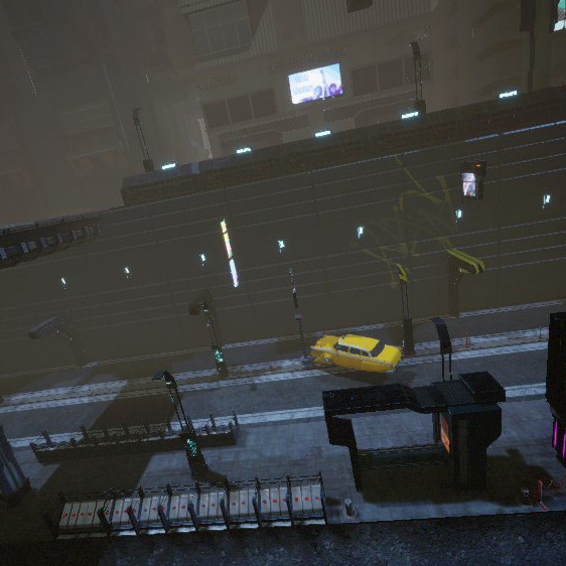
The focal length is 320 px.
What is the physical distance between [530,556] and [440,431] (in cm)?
397

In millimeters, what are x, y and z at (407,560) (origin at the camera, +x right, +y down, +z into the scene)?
(4070, 9126, 10997)

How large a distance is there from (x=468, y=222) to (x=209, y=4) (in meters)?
32.3

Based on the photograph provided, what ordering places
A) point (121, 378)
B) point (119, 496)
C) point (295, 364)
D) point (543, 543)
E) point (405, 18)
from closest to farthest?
point (543, 543)
point (119, 496)
point (295, 364)
point (121, 378)
point (405, 18)

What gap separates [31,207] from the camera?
3830cm

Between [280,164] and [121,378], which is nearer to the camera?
[280,164]

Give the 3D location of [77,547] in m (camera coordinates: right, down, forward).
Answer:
(-8.06, 10.31, 12.51)

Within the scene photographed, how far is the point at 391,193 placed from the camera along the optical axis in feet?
72.0

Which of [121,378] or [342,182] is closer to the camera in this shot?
[342,182]

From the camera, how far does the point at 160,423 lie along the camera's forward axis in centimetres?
1821

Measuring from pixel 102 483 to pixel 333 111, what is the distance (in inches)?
1428

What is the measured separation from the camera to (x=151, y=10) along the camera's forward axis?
34006 millimetres

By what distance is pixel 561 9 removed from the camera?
26.9m

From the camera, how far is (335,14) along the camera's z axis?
3133 cm

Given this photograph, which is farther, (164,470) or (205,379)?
(205,379)

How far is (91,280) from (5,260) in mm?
9790

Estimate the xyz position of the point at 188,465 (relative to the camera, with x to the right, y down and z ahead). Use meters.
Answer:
(-4.42, 8.50, 15.05)

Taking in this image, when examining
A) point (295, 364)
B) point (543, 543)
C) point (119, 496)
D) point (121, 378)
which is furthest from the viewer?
point (121, 378)

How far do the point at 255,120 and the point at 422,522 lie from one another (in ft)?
116

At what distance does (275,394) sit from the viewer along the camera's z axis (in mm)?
18993

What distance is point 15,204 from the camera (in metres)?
37.3

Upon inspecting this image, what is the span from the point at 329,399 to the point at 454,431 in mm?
4198

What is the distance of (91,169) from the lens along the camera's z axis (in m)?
36.1
